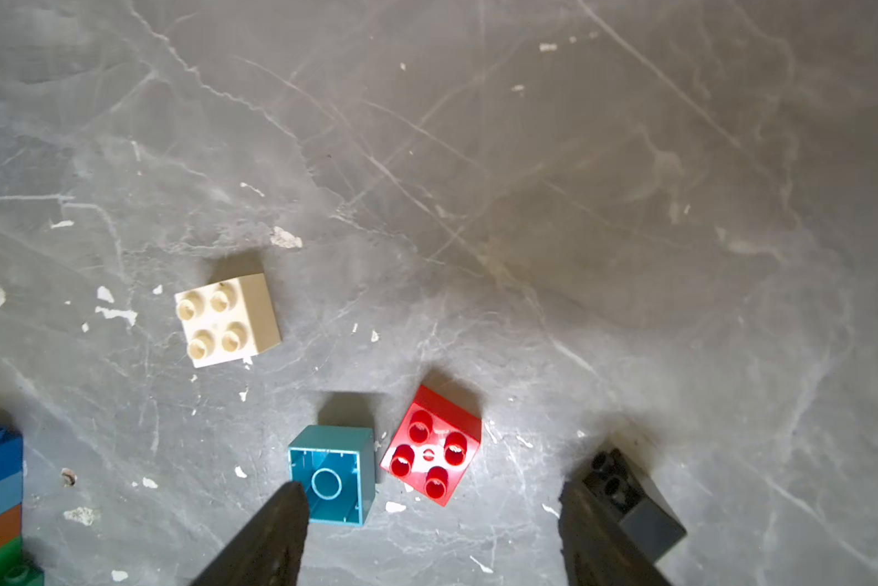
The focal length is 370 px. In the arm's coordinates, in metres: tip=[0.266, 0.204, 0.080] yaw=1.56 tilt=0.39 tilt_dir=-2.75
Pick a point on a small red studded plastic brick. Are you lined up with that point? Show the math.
Small red studded plastic brick: pixel (433, 448)
Where the gripper would land: (454, 391)
Offset right in the image ≈ -0.007 m
Offset up in the image ≈ -0.017 m
Image right, in the arm's axes = (cos(yaw), sin(yaw)) = (cos(1.56), sin(1.56)) = (0.011, 1.000)
Image up, in the arm's axes = (-sin(yaw), cos(yaw)) = (-1.000, 0.011)
Move = offset right * image right + offset up * image up = -0.007 * (0.011, 1.000) + (-0.017) * (-1.000, 0.011) = (0.017, -0.007) m
Goal = tip + move = (0.266, 0.204) + (0.017, -0.007) = (0.283, 0.197) m
Length of the move = sqrt(0.017^2 + (-0.007)^2) = 0.018 m
Lined up (within 0.02 m)? 0.018 < 0.02, so yes
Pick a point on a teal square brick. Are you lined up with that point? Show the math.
Teal square brick: pixel (330, 452)
Where the gripper would land: (454, 391)
Offset right in the image ≈ -0.055 m
Offset up in the image ≈ -0.027 m
Image right, in the arm's axes = (cos(yaw), sin(yaw)) = (cos(1.56), sin(1.56)) = (0.011, 1.000)
Image up, in the arm's axes = (-sin(yaw), cos(yaw)) = (-1.000, 0.011)
Move = offset right * image right + offset up * image up = -0.055 * (0.011, 1.000) + (-0.027) * (-1.000, 0.011) = (0.026, -0.055) m
Goal = tip + move = (0.266, 0.204) + (0.026, -0.055) = (0.292, 0.149) m
Length of the move = sqrt(0.026^2 + (-0.055)^2) = 0.061 m
Lined up (within 0.02 m)? 0.061 >= 0.02, so no
